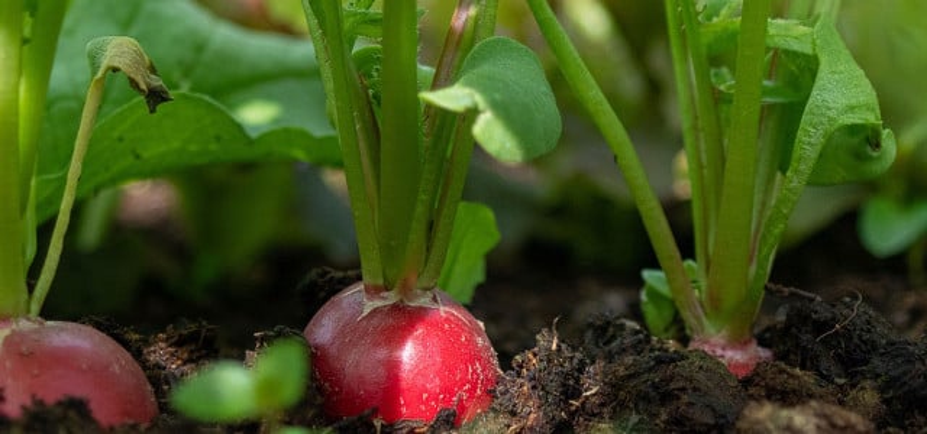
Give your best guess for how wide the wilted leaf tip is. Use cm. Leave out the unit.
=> 0.8
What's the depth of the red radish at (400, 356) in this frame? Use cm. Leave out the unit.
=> 27.1
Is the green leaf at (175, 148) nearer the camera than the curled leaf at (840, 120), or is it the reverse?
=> curled leaf
